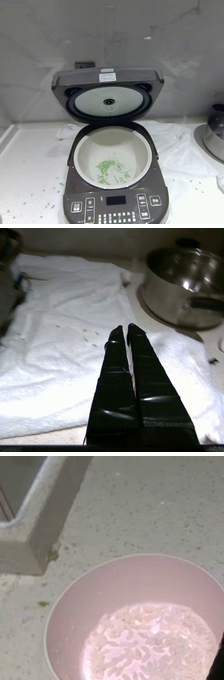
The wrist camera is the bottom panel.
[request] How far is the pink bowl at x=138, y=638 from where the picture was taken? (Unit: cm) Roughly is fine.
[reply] 36 centimeters
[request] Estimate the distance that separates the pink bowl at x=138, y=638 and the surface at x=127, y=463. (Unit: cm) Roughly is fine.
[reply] 21 centimeters
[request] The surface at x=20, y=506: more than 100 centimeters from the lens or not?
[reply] no
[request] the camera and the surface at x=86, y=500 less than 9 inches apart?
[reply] no
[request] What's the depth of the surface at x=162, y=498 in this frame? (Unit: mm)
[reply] 467 millimeters
